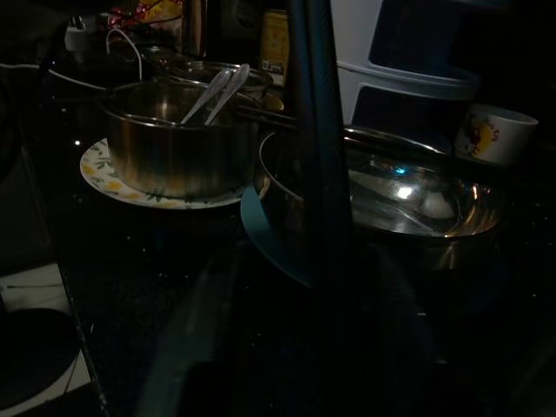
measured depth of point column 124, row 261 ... 24.4 centimeters.
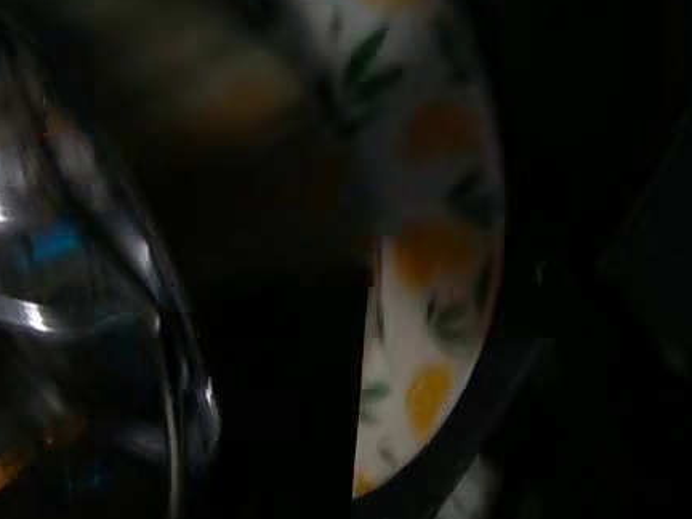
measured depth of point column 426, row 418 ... 13.7 centimeters.
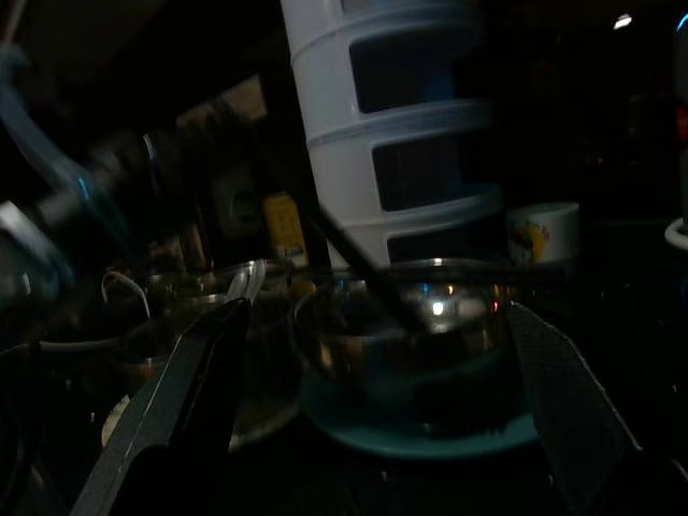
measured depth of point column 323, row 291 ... 38.0 centimeters.
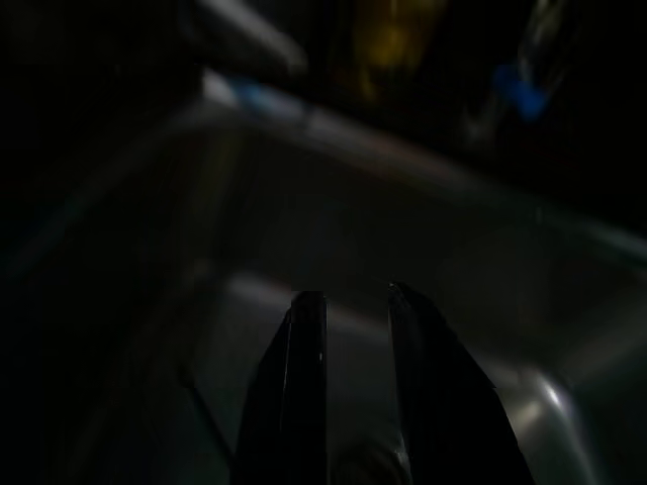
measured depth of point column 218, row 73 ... 32.8 centimeters.
